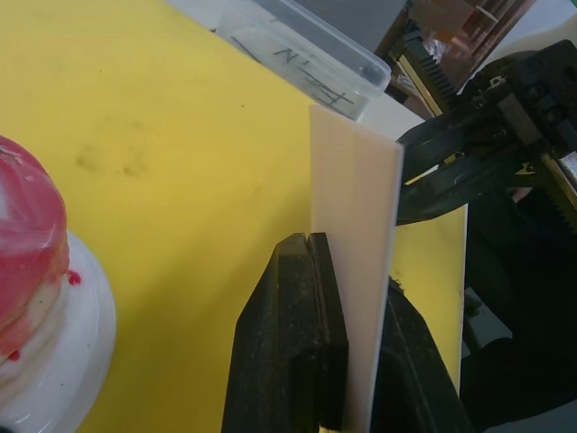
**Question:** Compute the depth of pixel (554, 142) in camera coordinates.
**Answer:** It's about 13.0 cm away.

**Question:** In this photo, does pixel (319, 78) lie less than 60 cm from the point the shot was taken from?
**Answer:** yes

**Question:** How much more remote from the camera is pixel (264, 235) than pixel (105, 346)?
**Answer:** About 9.4 cm further away.

